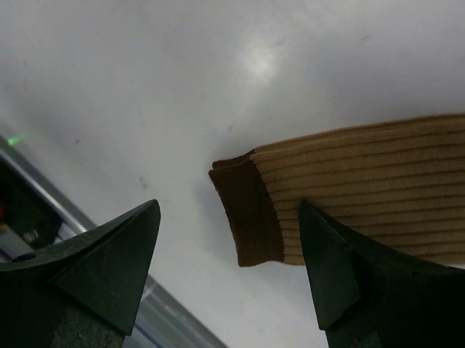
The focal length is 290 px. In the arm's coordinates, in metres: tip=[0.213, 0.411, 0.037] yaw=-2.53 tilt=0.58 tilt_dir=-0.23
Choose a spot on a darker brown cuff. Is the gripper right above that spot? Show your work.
Darker brown cuff: pixel (251, 210)
Where the gripper would land: (242, 192)
Offset right in the image ≈ 0.005 m
Offset up in the image ≈ -0.012 m
Image right, in the arm's axes = (cos(yaw), sin(yaw)) = (cos(-2.53), sin(-2.53)) = (-0.819, -0.574)
Image up, in the arm's axes = (-sin(yaw), cos(yaw)) = (0.574, -0.819)
Move = offset right × image right + offset up × image up = 0.005 × (-0.819, -0.574) + (-0.012) × (0.574, -0.819) = (-0.011, 0.007) m
Goal = tip + move = (0.213, 0.411) + (-0.011, 0.007) = (0.202, 0.418) m
Distance to move = √((-0.011)² + 0.007²) = 0.013 m
Lined up (within 0.02 m)? 0.013 < 0.02, so yes
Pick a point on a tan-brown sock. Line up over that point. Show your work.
Tan-brown sock: pixel (363, 188)
Where the gripper would land: (242, 192)
Offset right in the image ≈ 0.062 m
Offset up in the image ≈ 0.015 m
Image right, in the arm's axes = (cos(yaw), sin(yaw)) = (cos(-2.53), sin(-2.53)) = (-0.819, -0.574)
Image up, in the arm's axes = (-sin(yaw), cos(yaw)) = (0.574, -0.819)
Move = offset right × image right + offset up × image up = 0.062 × (-0.819, -0.574) + 0.015 × (0.574, -0.819) = (-0.042, -0.048) m
Goal = tip + move = (0.213, 0.411) + (-0.042, -0.048) = (0.171, 0.363) m
Distance to move = √((-0.042)² + (-0.048)²) = 0.064 m
Lined up before moving (within 0.02 m)? 0.064 ≥ 0.02, so no
